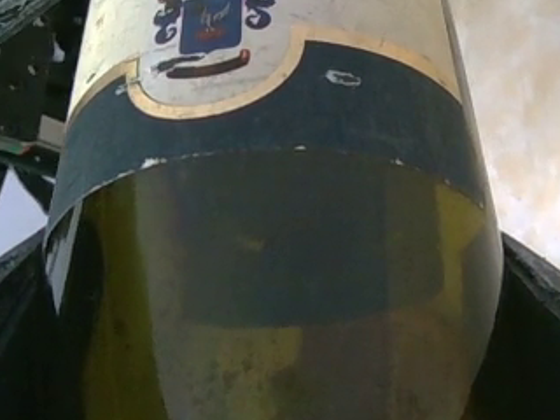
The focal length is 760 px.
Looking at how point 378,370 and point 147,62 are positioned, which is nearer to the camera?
point 378,370

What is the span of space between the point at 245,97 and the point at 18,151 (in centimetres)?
15.6

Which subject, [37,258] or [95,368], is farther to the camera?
[37,258]

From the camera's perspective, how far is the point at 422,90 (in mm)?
99

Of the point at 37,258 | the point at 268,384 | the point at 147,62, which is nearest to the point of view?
the point at 268,384

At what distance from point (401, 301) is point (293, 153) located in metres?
0.02

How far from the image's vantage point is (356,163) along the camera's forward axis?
8.7 centimetres

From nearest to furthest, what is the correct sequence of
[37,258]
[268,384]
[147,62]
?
1. [268,384]
2. [147,62]
3. [37,258]

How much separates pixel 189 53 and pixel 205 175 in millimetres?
20

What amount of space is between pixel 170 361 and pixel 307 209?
0.070ft

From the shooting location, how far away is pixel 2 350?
0.10m

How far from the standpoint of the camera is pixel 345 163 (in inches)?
3.42

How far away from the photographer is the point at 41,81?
0.23 m

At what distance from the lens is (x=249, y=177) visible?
0.09 meters

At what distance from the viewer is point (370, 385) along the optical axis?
0.08m

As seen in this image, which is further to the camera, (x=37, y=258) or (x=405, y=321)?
(x=37, y=258)

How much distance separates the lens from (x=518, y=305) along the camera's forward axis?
111 mm

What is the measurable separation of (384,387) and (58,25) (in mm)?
196

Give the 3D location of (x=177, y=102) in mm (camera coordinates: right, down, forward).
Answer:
(-13, -13, 93)

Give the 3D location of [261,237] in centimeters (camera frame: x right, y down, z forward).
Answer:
(-0.2, 0.3, 8.2)

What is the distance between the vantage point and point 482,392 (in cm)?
8.7

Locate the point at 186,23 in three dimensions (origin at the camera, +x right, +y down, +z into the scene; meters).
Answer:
(-0.013, -0.025, 0.100)

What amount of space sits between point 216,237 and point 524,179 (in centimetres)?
33.6
